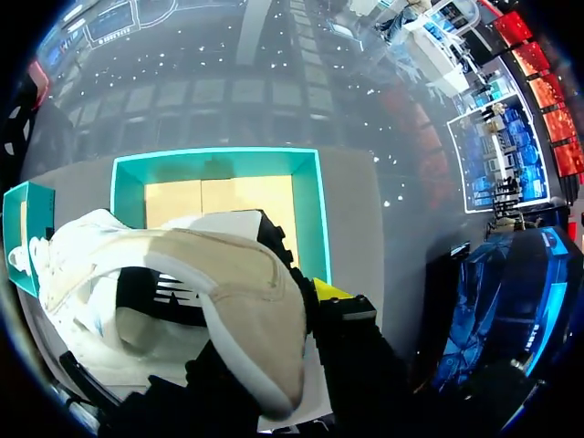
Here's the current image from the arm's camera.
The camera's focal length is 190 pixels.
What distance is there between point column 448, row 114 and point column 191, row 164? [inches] 60.3 inches
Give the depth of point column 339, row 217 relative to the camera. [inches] 19.8 inches
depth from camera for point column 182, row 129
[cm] 38.5 centimeters
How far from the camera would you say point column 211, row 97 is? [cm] 41.5 centimeters
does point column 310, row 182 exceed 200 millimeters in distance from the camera Yes
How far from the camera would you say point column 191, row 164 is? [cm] 30.4 centimeters
